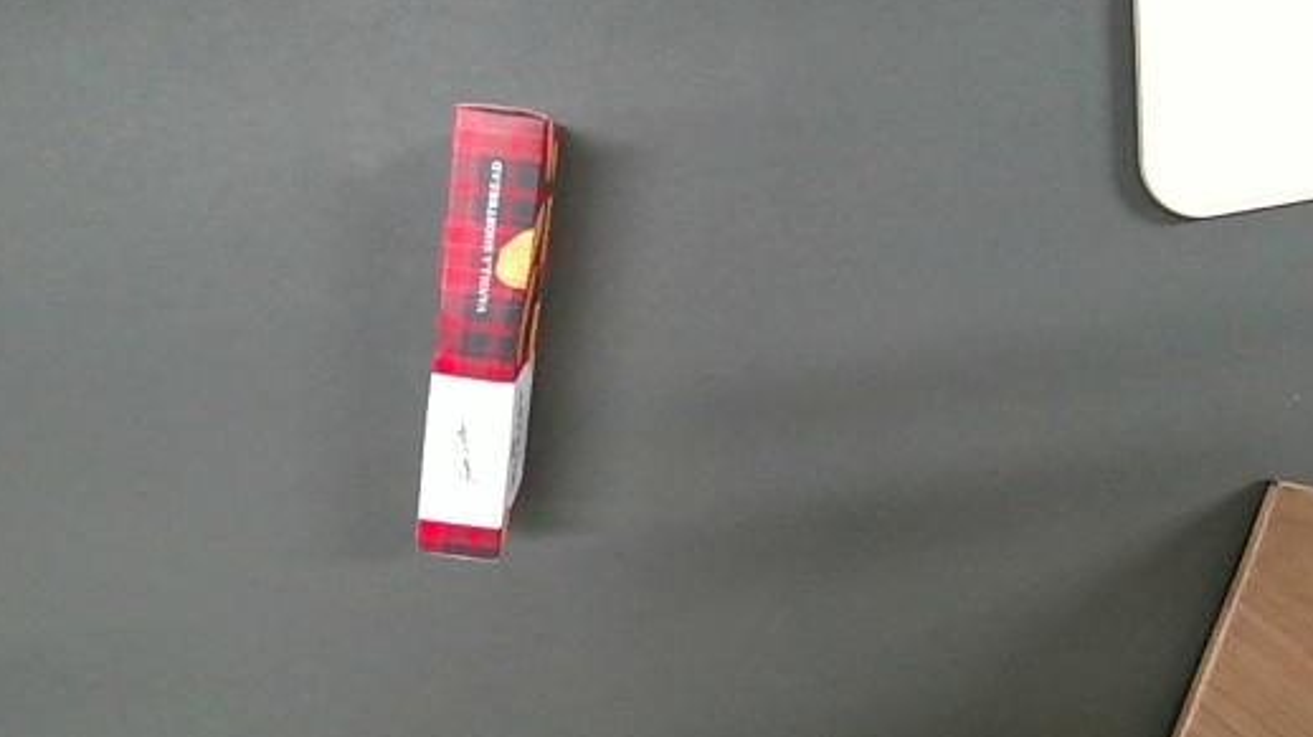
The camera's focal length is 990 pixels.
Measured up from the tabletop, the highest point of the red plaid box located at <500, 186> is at 4.0 in.
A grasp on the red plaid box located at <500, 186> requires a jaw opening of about 1.8 in.
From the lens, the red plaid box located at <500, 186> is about 17.2 in away.
